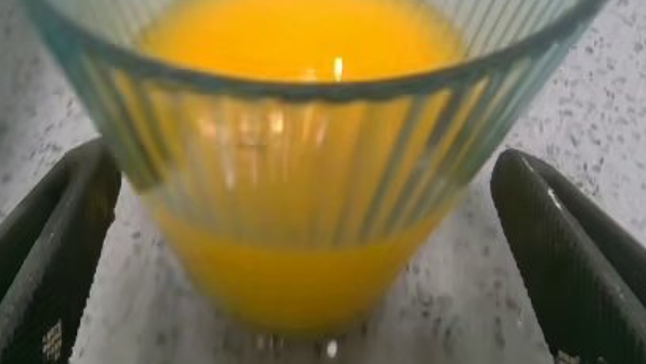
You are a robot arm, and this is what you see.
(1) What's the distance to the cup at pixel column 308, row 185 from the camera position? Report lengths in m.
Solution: 0.065 m.
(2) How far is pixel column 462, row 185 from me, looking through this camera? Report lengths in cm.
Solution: Its depth is about 8.9 cm.
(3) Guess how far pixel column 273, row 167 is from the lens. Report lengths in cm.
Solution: 6.1 cm from the camera.
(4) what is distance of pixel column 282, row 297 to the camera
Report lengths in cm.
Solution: The camera is 10.7 cm from pixel column 282, row 297.
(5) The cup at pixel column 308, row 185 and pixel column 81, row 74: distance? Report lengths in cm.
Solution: Straight line: 3.1 cm.
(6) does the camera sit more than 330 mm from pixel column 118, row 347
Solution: No
